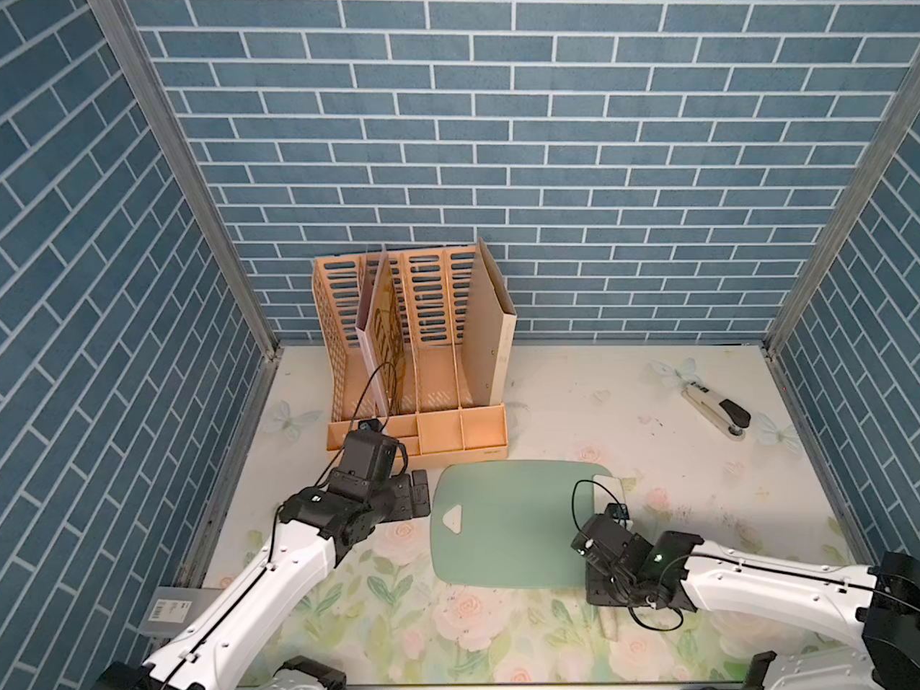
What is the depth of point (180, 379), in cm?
93.4
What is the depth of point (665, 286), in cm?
115.3
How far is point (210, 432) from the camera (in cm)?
103.2
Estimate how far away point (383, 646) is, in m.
0.82
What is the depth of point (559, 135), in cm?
90.0
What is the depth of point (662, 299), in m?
1.18
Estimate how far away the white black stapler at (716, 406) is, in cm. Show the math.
Endpoints: (687, 383), (745, 428)
Actual size ≈ 14.7 cm
Size in pixels = √((745 - 687)² + (428 - 383)²) = 73 px
Focal length ≈ 530 px
Depth = focal length × actual size / size in pixels = 530 × 14.7 / 73 = 106.7 cm
